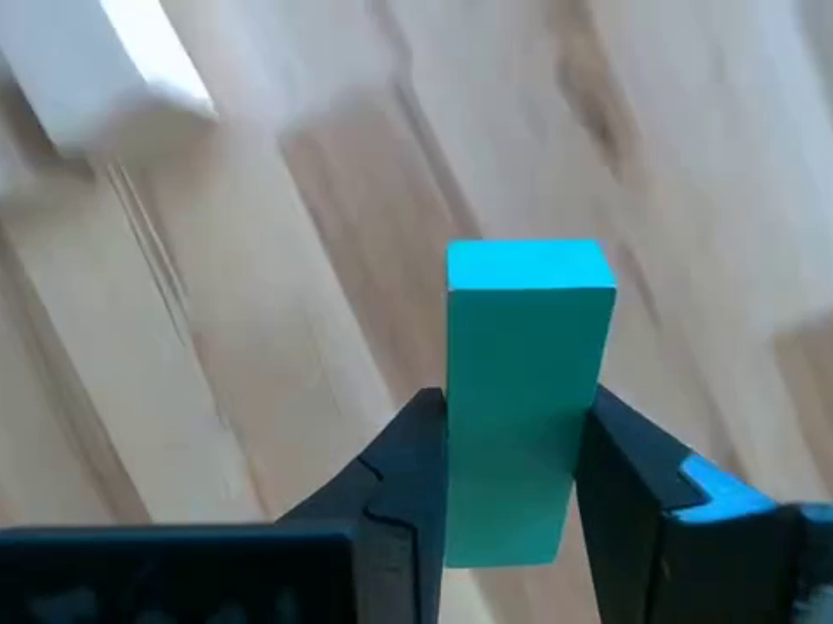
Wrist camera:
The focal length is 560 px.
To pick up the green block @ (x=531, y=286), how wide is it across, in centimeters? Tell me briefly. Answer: The physical width of the green block @ (x=531, y=286) comes out to 2.3 cm.
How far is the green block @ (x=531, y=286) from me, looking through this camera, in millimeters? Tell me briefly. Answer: The green block @ (x=531, y=286) lies at roughly 79 mm from the camera.
